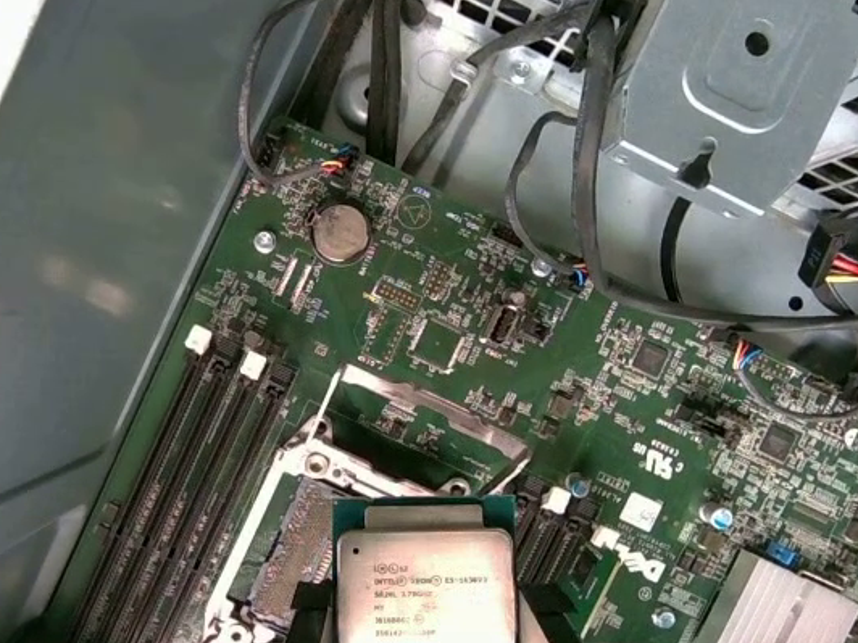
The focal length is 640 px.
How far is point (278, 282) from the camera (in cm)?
23.1
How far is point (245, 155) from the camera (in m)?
0.200
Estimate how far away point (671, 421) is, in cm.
23.6
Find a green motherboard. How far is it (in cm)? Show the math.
Pixel: (405, 287)
Endpoints: (134, 420), (856, 444)
Size in the image = sqrt((856 - 134)^2 + (444 - 420)^2) = 722 px
Physical size: about 27.0 cm
Distance = focal length * physical size / size in the image = 640 * 27.0 / 722 = 23.9 cm
